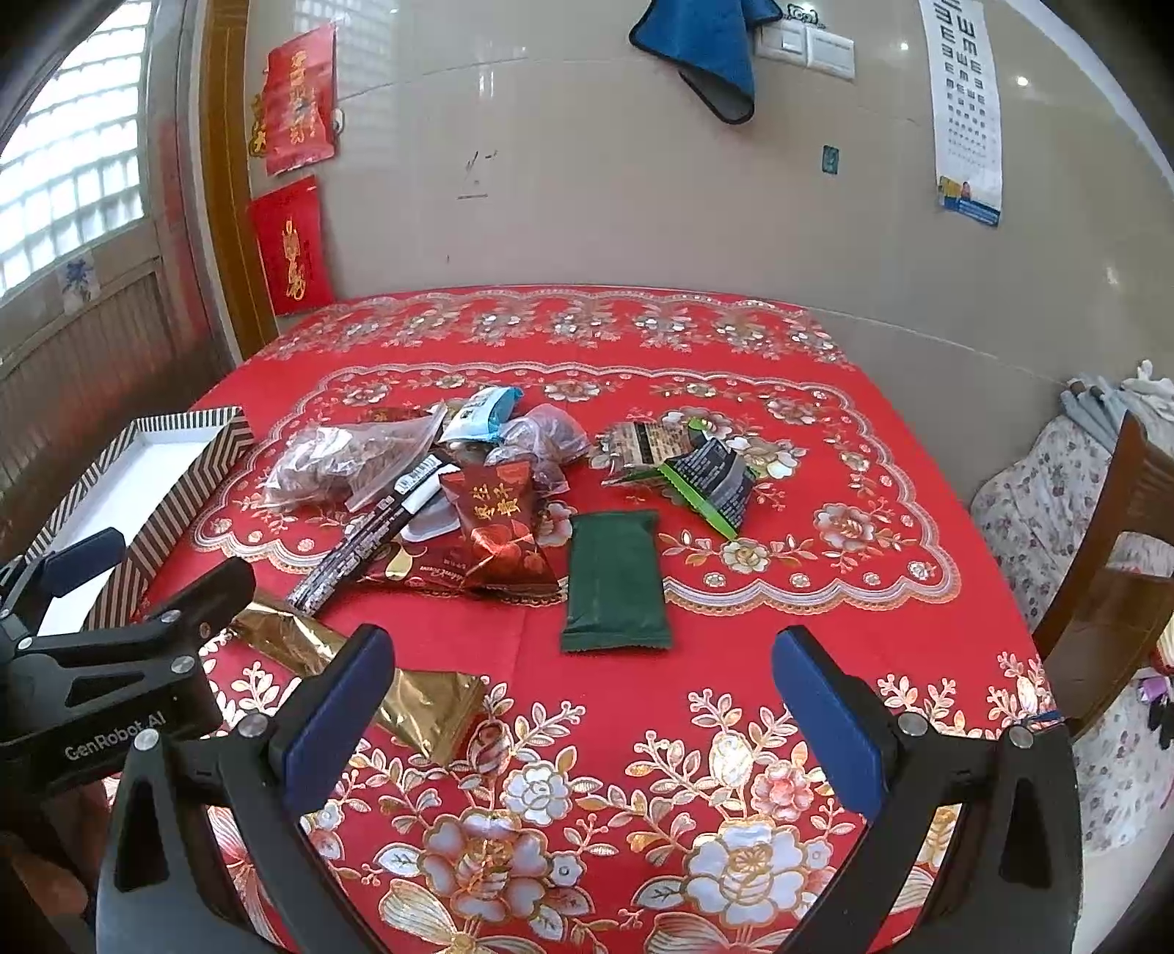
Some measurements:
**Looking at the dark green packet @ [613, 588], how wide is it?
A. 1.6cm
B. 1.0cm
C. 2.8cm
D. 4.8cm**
D

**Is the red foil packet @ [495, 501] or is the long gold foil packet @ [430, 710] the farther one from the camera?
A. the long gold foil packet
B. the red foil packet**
B

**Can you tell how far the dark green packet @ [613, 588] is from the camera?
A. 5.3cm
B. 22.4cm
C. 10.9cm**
B

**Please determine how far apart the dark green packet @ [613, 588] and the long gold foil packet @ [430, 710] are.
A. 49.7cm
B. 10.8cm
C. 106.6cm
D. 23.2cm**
B

